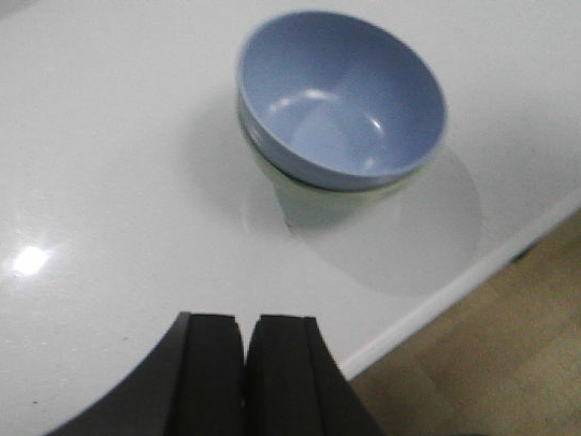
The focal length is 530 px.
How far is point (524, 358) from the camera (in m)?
1.076
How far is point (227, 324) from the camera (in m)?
0.108
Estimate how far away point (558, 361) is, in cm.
107.3
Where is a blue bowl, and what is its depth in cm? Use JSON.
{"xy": [340, 106], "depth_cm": 38.0}
